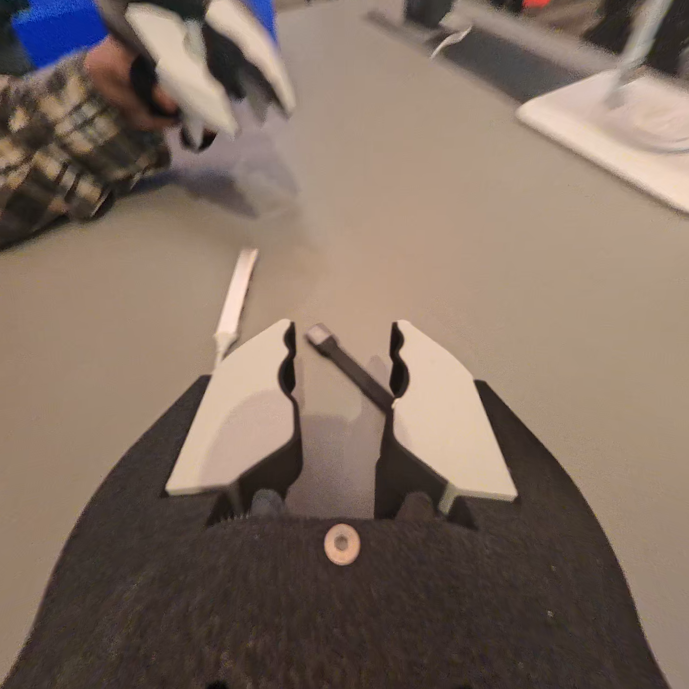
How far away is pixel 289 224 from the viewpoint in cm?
27.1

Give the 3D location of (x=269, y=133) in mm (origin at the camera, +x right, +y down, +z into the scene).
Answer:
(-90, -254, 348)

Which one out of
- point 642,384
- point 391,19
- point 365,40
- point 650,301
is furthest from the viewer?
point 391,19

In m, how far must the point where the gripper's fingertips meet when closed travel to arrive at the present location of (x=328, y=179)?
0.224

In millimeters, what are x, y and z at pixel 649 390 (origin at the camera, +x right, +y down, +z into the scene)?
(190, 29, 180)

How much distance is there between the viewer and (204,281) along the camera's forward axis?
0.806 feet

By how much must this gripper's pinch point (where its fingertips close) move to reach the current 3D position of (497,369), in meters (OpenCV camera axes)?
(0.102, 0.026, 0.049)

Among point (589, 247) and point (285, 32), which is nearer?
point (589, 247)

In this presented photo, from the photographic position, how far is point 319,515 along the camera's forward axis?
0.161 m

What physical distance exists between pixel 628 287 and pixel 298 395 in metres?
0.255

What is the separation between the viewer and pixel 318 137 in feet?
1.102

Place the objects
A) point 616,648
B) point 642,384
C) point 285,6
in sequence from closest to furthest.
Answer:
point 616,648 → point 642,384 → point 285,6

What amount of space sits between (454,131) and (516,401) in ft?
1.013

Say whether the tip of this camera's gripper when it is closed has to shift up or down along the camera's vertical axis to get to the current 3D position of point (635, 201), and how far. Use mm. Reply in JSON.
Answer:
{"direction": "up", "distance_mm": 117}

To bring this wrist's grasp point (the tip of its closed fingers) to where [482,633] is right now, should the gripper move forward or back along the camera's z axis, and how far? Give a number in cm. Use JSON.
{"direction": "back", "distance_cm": 10.3}

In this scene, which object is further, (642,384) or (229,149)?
(229,149)

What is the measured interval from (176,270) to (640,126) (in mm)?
470

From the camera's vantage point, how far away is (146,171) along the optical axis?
29.8 cm

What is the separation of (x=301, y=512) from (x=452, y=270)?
0.203 m

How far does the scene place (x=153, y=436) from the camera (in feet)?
0.235

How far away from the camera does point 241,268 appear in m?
0.241

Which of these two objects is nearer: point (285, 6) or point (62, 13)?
point (62, 13)

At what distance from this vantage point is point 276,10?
2756 millimetres

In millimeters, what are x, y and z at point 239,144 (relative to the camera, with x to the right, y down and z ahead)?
(-123, -236, 341)

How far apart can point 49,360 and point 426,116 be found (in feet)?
1.461

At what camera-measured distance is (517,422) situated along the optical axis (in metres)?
0.078

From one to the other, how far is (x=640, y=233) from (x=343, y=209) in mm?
251
